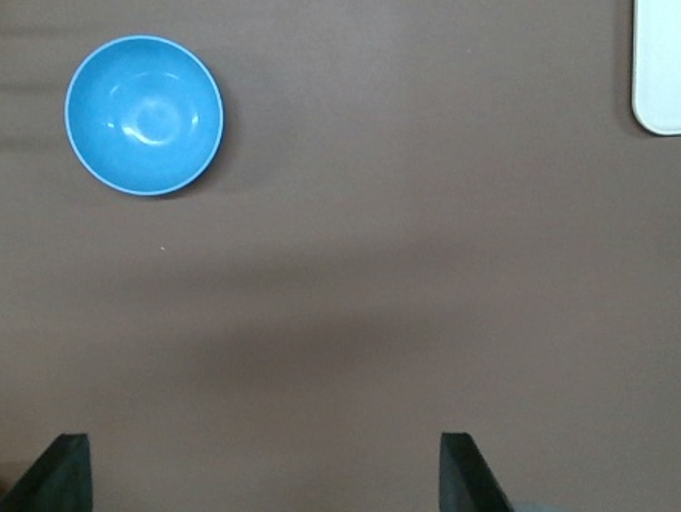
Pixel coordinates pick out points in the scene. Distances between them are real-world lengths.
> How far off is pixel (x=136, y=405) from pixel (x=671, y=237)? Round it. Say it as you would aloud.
fifty-five centimetres
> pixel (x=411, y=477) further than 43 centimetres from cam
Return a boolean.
true
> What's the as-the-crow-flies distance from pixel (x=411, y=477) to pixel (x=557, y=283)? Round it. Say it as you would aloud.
twenty-five centimetres
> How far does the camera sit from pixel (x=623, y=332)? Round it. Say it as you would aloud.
sixty-two centimetres
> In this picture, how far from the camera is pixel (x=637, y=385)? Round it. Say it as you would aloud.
sixty-three centimetres
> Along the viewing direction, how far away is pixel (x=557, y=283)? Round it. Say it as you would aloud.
sixty centimetres
